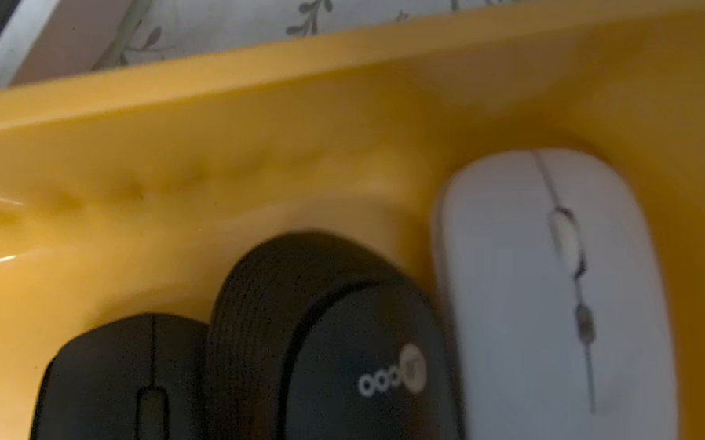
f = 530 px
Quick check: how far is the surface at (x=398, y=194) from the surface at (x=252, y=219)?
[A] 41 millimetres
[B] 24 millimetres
A
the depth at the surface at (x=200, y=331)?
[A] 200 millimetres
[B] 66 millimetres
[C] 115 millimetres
C
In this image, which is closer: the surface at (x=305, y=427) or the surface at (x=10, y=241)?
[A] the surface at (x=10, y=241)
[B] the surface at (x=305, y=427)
B
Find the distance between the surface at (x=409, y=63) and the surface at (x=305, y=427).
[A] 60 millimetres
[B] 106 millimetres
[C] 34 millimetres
A
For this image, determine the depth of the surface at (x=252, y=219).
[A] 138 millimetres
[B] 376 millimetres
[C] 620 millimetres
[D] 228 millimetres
A
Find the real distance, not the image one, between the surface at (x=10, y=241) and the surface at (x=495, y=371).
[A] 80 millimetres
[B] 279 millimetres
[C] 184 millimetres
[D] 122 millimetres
D
